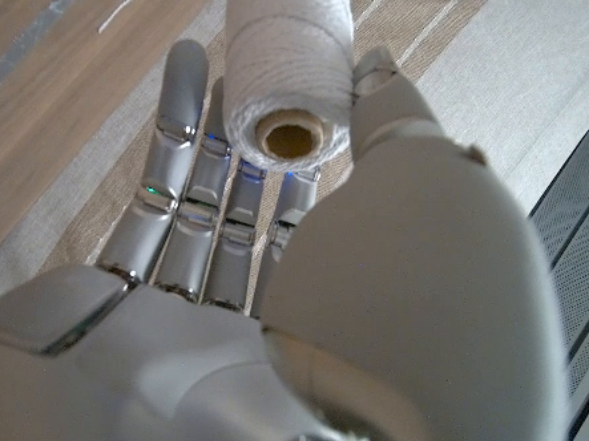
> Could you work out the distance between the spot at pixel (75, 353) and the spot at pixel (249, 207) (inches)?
I'd say 3.3 inches.
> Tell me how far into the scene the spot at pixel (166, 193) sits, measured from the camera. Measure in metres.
0.100 metres or so.
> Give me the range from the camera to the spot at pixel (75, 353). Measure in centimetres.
It's 4.8 centimetres away.
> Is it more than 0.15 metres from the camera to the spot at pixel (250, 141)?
No
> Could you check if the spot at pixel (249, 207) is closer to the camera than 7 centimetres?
No
